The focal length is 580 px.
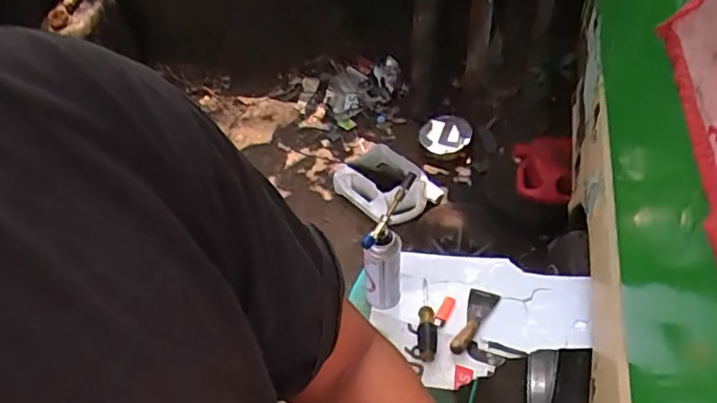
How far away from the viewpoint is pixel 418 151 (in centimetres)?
199.0

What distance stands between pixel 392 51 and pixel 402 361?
1.941 metres

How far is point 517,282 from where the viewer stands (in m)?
1.082

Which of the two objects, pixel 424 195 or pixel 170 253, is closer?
pixel 170 253

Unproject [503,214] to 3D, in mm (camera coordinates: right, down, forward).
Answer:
(414, 38, 1652)

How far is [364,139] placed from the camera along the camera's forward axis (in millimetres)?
2028

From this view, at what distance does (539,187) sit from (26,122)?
1.527 metres

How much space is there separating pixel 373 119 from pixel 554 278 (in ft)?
3.916

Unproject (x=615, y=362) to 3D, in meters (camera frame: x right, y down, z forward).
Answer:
(0.407, 0.254, 0.916)

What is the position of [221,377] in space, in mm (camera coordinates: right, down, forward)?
(-55, 72, 235)

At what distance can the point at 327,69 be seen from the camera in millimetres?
2195

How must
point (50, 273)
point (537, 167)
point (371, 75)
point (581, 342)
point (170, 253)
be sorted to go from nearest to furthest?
point (50, 273) < point (170, 253) < point (581, 342) < point (537, 167) < point (371, 75)

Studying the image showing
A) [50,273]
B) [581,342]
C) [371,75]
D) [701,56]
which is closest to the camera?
[50,273]

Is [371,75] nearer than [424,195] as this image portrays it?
No

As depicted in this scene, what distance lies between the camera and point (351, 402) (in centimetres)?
39.6

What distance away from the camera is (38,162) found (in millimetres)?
199

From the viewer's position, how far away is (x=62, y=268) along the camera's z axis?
0.190 meters

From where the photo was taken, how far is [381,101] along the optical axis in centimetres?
217.6

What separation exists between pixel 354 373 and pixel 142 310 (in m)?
0.227

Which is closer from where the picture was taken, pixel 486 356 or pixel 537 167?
pixel 486 356

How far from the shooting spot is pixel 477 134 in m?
1.878

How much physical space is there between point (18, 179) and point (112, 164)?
0.106ft

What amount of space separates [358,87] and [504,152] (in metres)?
0.666
